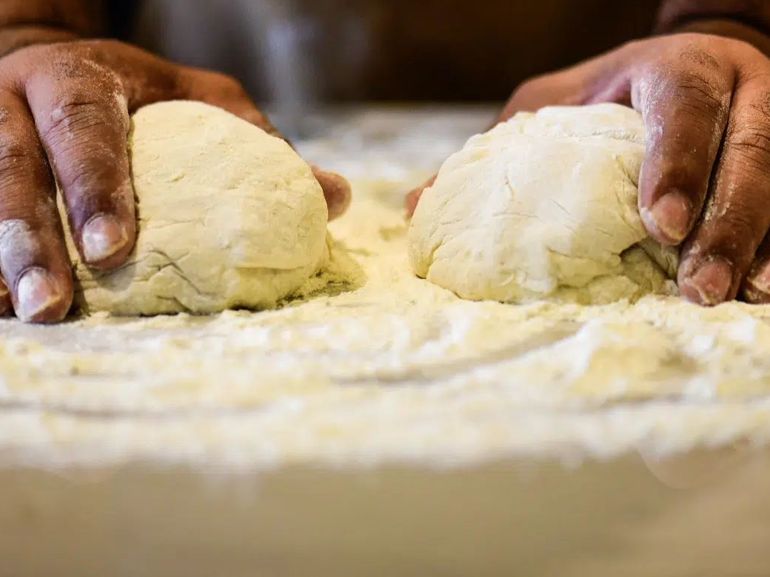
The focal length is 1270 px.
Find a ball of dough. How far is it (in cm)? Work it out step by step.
Pixel: (542, 210)
Edge pixels: (409, 241), (636, 191)
Apparent span = √((636 - 409)² + (241 - 191)²) = 232 px
True span ≈ 7.5 cm
Depth = focal length · true span / apparent span = 1270 · 7.5 / 232 = 41.1 cm
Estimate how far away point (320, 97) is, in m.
0.756
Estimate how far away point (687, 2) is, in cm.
51.0
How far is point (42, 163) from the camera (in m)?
0.402
